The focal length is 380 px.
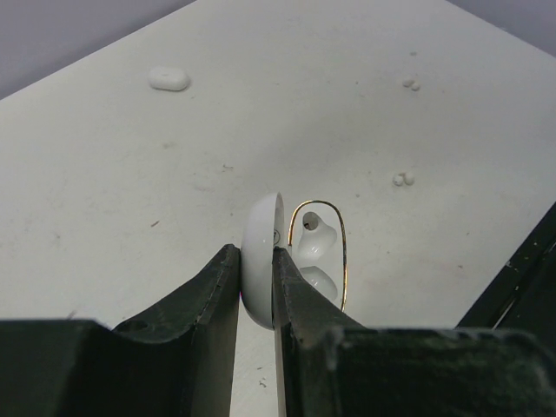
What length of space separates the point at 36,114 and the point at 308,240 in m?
0.594

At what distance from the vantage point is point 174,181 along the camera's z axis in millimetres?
522

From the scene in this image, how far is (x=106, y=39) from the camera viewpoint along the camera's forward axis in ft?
2.167

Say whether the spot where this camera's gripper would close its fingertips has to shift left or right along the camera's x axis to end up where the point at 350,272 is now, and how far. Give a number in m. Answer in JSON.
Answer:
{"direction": "right", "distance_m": 0.098}

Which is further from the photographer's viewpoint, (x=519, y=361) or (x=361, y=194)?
(x=361, y=194)

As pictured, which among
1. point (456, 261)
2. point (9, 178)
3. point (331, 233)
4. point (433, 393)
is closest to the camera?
point (433, 393)

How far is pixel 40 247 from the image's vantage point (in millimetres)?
467

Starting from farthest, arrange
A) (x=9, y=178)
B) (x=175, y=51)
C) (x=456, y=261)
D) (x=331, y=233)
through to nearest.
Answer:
(x=175, y=51) → (x=9, y=178) → (x=456, y=261) → (x=331, y=233)

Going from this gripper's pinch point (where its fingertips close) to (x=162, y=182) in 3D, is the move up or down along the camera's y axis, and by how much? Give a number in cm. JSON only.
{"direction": "up", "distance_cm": 5.4}

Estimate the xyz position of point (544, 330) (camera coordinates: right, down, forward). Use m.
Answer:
(0.307, 0.141, 0.434)

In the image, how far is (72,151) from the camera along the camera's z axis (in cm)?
54.1

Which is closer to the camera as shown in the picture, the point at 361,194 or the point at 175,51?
the point at 361,194

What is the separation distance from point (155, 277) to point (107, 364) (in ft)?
1.456

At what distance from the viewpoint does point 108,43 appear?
26.16 inches

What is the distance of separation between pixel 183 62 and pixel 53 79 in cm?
21.6

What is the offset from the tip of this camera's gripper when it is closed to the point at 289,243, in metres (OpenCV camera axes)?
(0.014, -0.004, 0.011)

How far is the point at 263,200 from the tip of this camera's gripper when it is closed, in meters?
0.022

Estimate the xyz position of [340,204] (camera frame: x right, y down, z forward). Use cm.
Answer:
(8.5, -0.5, 51.3)

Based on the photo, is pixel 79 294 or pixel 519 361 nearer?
pixel 519 361

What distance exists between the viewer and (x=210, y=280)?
0.339 feet

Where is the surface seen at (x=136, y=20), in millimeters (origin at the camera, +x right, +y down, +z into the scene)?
(-257, -342, 676)

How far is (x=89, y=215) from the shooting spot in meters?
0.491

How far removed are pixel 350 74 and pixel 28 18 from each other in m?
0.507

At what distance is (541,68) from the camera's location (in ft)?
2.171

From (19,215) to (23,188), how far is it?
42 millimetres

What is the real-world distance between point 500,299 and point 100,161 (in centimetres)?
56.0

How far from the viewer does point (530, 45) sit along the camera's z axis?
692 millimetres
